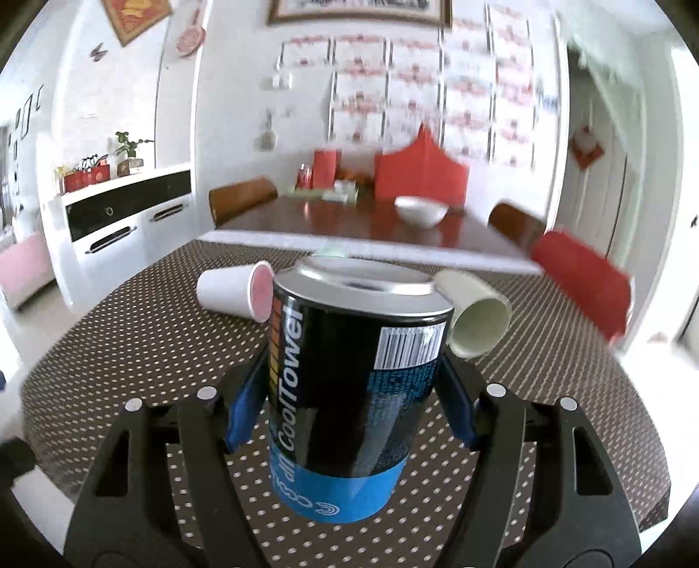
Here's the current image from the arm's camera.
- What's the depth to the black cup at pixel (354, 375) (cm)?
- about 6.7 centimetres
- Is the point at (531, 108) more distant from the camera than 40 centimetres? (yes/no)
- yes
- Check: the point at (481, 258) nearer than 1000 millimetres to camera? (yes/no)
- yes
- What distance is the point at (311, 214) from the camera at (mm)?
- about 812 millimetres
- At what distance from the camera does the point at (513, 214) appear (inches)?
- about 37.6 inches
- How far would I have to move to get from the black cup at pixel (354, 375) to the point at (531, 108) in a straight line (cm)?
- about 162.2 centimetres
